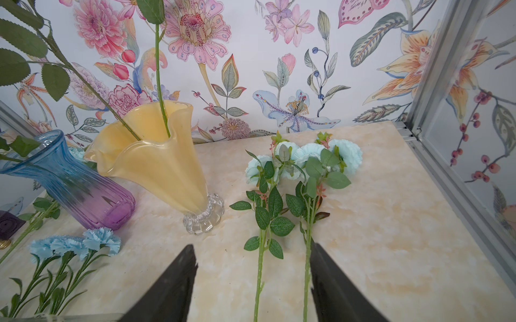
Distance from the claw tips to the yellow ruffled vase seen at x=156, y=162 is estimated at 0.184 meters.
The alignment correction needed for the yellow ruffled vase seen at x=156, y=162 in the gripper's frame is 0.122 meters to the left and 0.022 meters down.
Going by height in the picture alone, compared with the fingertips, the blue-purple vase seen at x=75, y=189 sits higher.
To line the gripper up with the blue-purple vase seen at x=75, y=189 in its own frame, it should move 0.355 meters to the left and 0.131 meters down.
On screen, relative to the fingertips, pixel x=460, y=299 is lower.
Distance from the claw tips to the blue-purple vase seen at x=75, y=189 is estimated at 0.440 meters.
